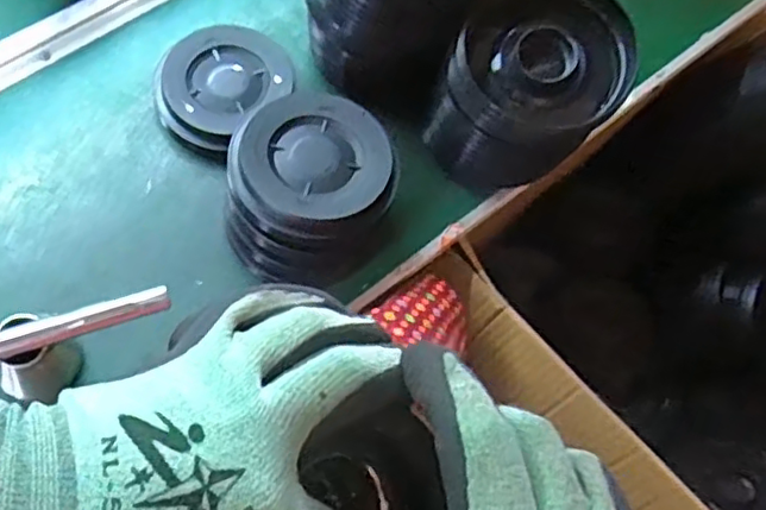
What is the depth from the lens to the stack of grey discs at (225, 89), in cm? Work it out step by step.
Opposite edges: (166, 129), (268, 36)
Physical size across the line of sight ≈ 11.8 cm
Size in pixels = √((268 − 166)² + (129 − 36)²) = 138 px
Focal length ≈ 730 px
Distance = focal length × physical size / size in pixels = 730 × 11.8 / 138 = 62.4 cm
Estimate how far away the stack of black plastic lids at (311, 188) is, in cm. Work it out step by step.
Opposite edges: (311, 91), (312, 286)
Physical size across the line of sight ≈ 15.0 cm
Size in pixels = √((312 − 311)² + (286 − 91)²) = 195 px
Distance = focal length × physical size / size in pixels = 730 × 15.0 / 195 = 56.2 cm
